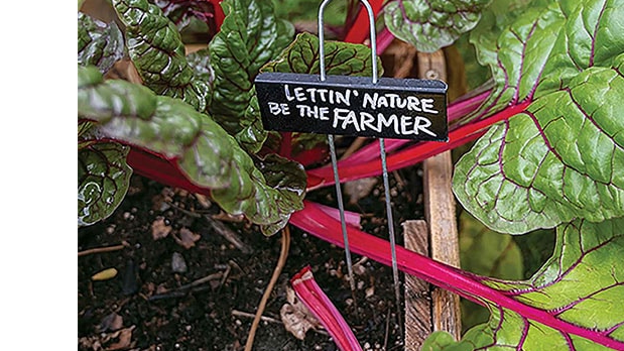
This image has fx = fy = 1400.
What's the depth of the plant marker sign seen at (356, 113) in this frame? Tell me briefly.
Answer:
Roughly 899 millimetres from the viewpoint.
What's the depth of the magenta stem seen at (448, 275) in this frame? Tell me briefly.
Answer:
Roughly 998 millimetres from the viewpoint.
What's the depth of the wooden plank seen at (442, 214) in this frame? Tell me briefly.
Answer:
Roughly 1067 millimetres from the viewpoint.
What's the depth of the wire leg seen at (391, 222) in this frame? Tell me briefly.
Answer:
Roughly 934 millimetres from the viewpoint.
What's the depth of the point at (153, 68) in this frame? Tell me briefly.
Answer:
Roughly 959 millimetres from the viewpoint.
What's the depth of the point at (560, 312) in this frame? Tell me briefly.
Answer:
Roughly 955 millimetres from the viewpoint.
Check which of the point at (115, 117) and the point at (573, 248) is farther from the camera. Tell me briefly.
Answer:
The point at (573, 248) is more distant.
